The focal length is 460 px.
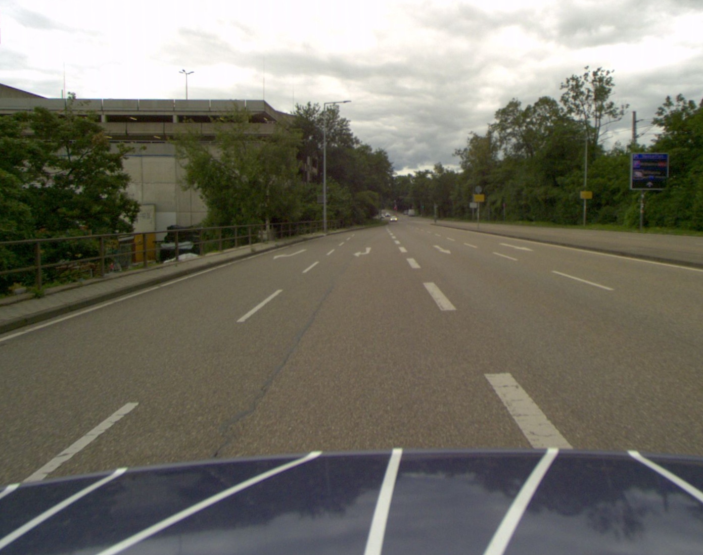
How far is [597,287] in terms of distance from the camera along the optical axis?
913 centimetres

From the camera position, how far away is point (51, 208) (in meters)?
12.4

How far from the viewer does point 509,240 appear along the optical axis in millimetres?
24183

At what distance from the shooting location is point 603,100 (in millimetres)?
40445

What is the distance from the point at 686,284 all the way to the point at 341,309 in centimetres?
715

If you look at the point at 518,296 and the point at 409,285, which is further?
the point at 409,285

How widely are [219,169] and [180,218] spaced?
21807 mm

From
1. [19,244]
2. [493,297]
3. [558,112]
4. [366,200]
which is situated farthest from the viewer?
[366,200]

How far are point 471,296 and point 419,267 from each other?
191 inches

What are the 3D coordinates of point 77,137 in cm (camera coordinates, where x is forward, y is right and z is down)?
(1264, -718, -375)

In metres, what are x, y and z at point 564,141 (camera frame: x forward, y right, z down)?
(42.98, 21.62, -13.56)

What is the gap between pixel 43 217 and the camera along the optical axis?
12.3m

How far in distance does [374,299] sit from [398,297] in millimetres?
481

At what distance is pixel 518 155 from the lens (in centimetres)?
5842

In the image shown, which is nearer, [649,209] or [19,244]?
[19,244]

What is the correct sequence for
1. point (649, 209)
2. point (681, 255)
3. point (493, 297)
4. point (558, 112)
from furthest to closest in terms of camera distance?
point (558, 112) → point (649, 209) → point (681, 255) → point (493, 297)

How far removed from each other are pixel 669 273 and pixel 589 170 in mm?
33498

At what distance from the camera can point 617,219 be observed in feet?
111

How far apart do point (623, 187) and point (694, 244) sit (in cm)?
1782

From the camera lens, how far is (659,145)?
89.8 feet

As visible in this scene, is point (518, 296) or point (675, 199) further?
point (675, 199)

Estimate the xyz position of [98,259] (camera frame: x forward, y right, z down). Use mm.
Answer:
(12112, -6149, -507)

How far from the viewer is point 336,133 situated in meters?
63.7
